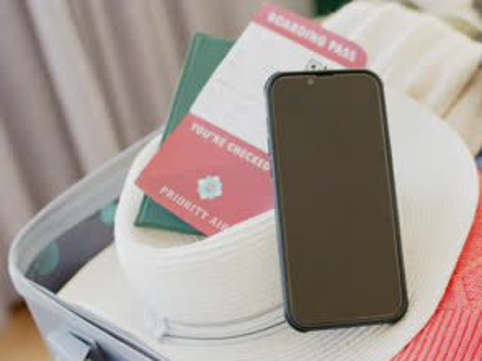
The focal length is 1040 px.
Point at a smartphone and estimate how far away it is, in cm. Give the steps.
Pixel: (334, 198)
Endpoints: (321, 74), (350, 325)
Apparent size = sqrt((350 - 321)**2 + (325 - 74)**2) = 253 px
True size ~ 15.2 cm
Depth = focal length * true size / apparent size = 1040 * 15.2 / 253 = 62.5 cm
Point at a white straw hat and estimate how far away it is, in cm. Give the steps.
Pixel: (244, 281)
Endpoints: (129, 330), (473, 216)
Apparent size = sqrt((473 - 129)**2 + (330 - 216)**2) = 362 px
True size ~ 21.9 cm
Depth = focal length * true size / apparent size = 1040 * 21.9 / 362 = 62.9 cm
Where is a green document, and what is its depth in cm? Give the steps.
Pixel: (178, 110)
Endpoints: (157, 227), (206, 35)
Apparent size = sqrt((206 - 157)**2 + (227 - 35)**2) = 198 px
True size ~ 13.5 cm
Depth = focal length * true size / apparent size = 1040 * 13.5 / 198 = 70.9 cm
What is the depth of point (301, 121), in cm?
63.0
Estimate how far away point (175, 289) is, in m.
0.621
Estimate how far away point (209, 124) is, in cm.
67.7
